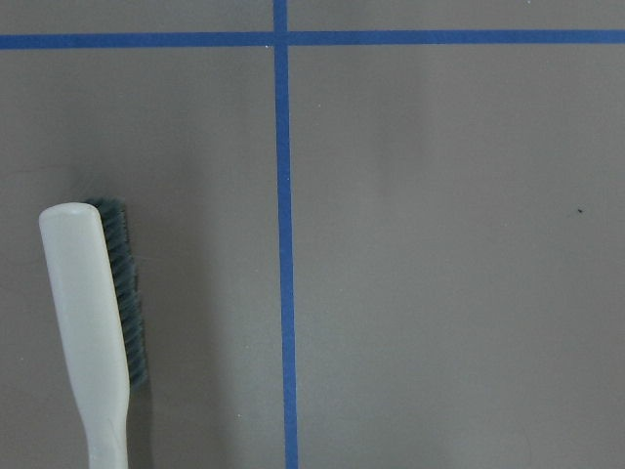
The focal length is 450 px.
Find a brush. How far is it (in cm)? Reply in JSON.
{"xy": [90, 263], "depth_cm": 29.4}
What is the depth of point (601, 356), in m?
0.366
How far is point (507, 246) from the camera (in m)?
0.353
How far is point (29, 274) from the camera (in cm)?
33.9
